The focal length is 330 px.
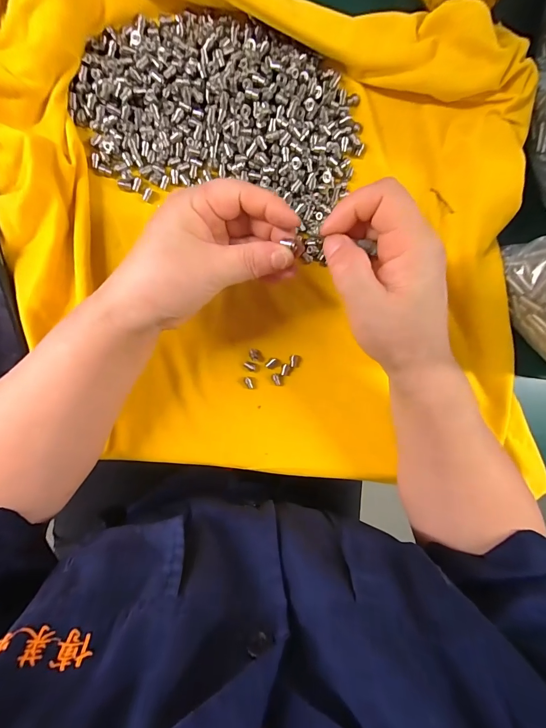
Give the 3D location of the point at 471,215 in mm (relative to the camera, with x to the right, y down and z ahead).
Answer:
(160, -120, 270)

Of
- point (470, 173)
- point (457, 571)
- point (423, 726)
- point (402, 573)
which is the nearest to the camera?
point (423, 726)

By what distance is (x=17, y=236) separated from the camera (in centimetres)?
24.6

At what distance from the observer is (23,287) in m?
0.251

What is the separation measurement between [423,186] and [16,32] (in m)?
0.319

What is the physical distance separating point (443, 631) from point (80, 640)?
0.185 metres

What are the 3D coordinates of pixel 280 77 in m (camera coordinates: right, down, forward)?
(0.006, -0.214, 0.251)

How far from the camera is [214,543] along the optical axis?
0.226 metres

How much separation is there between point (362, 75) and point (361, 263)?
205 millimetres

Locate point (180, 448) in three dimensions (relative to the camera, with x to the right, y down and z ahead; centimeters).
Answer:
(-7.9, 7.2, 28.5)

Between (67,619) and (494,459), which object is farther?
(494,459)

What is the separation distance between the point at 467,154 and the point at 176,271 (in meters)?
0.255

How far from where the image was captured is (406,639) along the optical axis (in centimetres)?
17.5

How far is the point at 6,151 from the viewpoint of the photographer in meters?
0.232

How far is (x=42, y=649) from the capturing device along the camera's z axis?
0.148 m

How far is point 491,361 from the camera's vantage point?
287 millimetres

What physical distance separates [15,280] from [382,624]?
331 mm

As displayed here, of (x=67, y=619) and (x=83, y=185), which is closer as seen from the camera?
(x=67, y=619)

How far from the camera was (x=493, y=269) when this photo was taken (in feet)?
0.899

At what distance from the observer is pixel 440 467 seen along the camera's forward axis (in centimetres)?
22.9

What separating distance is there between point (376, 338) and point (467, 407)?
8.7cm

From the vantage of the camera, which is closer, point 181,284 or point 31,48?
point 181,284

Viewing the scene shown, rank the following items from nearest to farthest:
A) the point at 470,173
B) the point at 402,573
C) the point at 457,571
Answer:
the point at 402,573 → the point at 457,571 → the point at 470,173
